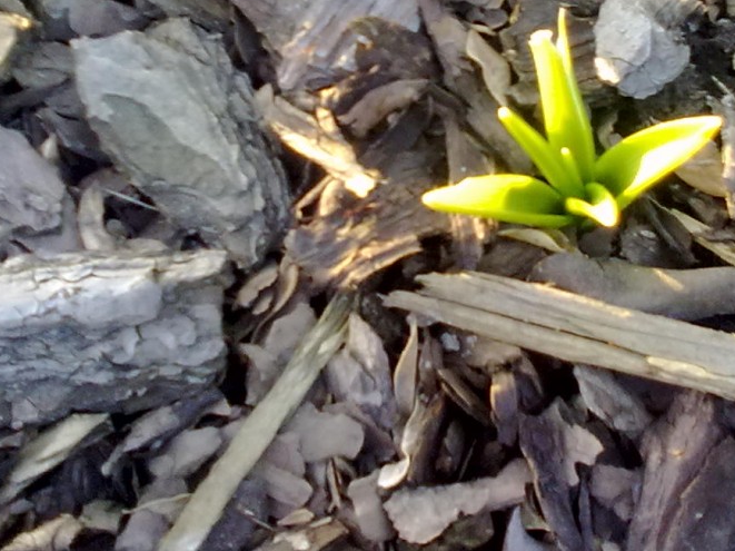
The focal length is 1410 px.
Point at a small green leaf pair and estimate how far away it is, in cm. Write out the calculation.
Location: (573, 156)
Opposite edges: (424, 196), (719, 118)
Span in the image = √((719 − 424)² + (196 − 118)²) = 305 px
Actual span ≈ 6.5 cm
Depth = focal length × actual span / span in the image = 1410 × 6.5 / 305 = 30.0 cm
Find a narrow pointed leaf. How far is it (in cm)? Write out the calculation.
Location: (562, 101)
Opposite edges: (540, 31), (586, 179)
Span in the image = √((586 − 540)² + (179 − 31)²) = 155 px
Actual span ≈ 3.2 cm
Depth = focal length × actual span / span in the image = 1410 × 3.2 / 155 = 29.1 cm
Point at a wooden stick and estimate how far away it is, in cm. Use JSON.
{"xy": [707, 365], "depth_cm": 29.3}
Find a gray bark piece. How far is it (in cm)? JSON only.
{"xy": [40, 343], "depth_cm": 29.5}
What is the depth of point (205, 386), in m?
0.31
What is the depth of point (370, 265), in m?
0.31
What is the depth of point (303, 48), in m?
0.33
